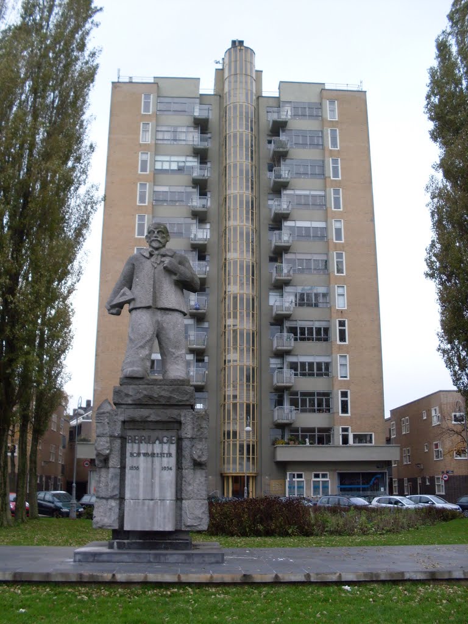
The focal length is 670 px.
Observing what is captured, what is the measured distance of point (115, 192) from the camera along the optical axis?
55.1 m

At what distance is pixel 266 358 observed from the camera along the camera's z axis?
52281mm

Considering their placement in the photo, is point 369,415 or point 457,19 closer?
point 457,19

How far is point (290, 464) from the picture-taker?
1945 inches

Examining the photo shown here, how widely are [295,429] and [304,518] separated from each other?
30.0m

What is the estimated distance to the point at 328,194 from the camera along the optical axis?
55875 millimetres

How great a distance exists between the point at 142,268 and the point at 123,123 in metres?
47.0

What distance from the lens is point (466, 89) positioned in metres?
25.5

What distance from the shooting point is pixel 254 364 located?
5091 cm

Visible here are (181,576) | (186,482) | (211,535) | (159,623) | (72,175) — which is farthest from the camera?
(72,175)

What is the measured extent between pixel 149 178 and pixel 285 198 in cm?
1131

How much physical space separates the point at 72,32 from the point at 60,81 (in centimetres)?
216

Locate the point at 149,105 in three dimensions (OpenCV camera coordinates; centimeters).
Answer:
(-720, -1759, 5750)

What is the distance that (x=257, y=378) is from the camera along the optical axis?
51000 mm

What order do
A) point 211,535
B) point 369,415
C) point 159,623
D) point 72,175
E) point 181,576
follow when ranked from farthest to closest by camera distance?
1. point 369,415
2. point 72,175
3. point 211,535
4. point 181,576
5. point 159,623

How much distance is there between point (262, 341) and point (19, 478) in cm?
2741

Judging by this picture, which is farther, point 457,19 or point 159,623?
point 457,19

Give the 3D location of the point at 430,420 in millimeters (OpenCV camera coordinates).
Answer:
(16607, 9140, 56969)

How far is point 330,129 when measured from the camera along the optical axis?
57.6 m

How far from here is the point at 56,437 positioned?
7194cm

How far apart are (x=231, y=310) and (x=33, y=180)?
2922cm

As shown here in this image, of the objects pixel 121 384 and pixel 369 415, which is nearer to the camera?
pixel 121 384

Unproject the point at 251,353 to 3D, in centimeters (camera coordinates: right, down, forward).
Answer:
(132, 312, 5109)
